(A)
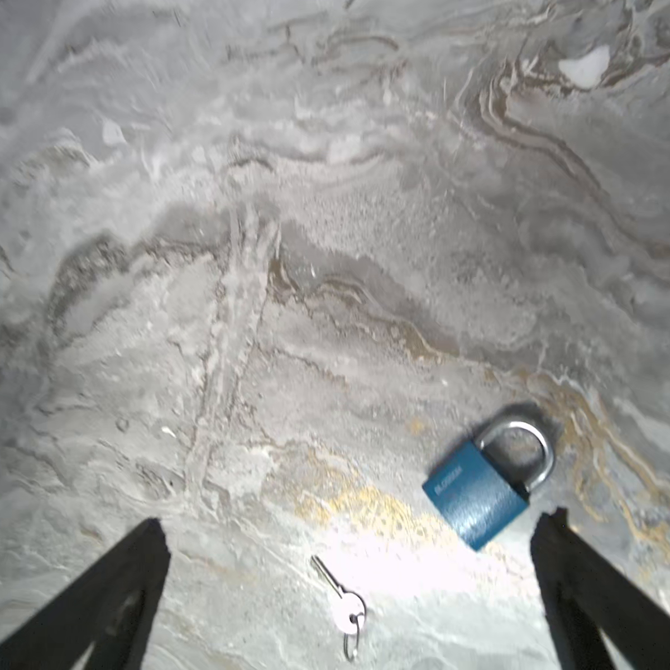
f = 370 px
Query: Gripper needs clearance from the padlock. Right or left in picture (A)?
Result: left
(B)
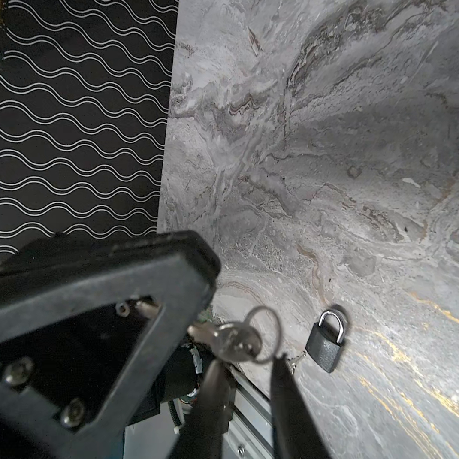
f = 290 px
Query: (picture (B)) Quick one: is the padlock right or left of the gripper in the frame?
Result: right
